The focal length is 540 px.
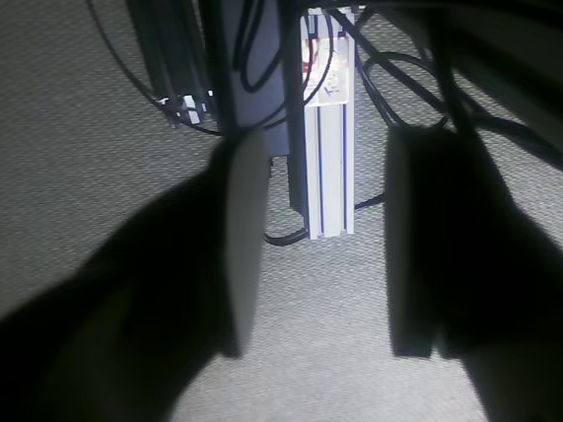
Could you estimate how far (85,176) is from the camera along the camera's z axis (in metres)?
0.755

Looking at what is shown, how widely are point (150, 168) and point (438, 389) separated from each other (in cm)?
65.5

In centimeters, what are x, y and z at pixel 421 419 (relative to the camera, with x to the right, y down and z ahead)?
(27.2, 40.1, 102.4)

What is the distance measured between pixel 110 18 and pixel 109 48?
37 millimetres

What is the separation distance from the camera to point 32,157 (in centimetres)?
73.4

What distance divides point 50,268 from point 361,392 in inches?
21.80

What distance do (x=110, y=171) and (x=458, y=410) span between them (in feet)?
2.538

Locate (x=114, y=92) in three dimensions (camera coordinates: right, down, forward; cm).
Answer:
(-20.7, -15.1, 69.9)

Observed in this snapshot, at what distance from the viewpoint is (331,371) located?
0.932 metres

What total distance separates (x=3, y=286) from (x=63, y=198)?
17.7 centimetres

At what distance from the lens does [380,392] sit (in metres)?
0.972

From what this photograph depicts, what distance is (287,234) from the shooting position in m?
0.780

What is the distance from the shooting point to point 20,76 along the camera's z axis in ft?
2.235

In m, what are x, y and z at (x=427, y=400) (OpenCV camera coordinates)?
(0.277, 0.357, 0.999)

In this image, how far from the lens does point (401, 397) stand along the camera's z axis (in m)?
0.985

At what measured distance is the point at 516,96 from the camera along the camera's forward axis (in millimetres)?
175

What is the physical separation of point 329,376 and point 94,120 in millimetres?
562

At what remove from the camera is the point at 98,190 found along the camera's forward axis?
76.7cm
